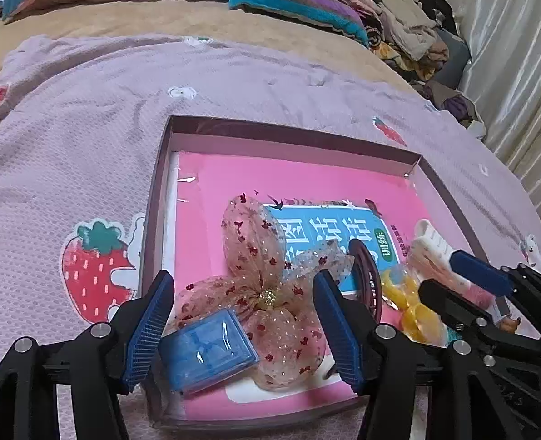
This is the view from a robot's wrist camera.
Q: The surface at (x=473, y=297) and the surface at (x=343, y=256): which is further from the camera?
A: surface at (x=473, y=297)
Q: Compare the depth of the surface at (x=318, y=338) and the surface at (x=424, y=77); which is closer to the camera?
A: surface at (x=318, y=338)
Q: How far into the scene is the surface at (x=256, y=437), counting from the camera? Measure in centimeters. No need to be exact. Just the number.
A: 12
Q: Find the real distance, not the image one, between the surface at (x=473, y=297) and the surface at (x=256, y=437). Measure in centimeters. No need to be exact. Just the number.
A: 22
Q: Along the viewing direction, how far away is the surface at (x=268, y=85)? Measure in centimeters. No need to be exact. Just the number.
A: 37
Q: Tell me the distance from the camera to the surface at (x=28, y=78). Measure in centimeters. No need to be exact. Just the number.
A: 22
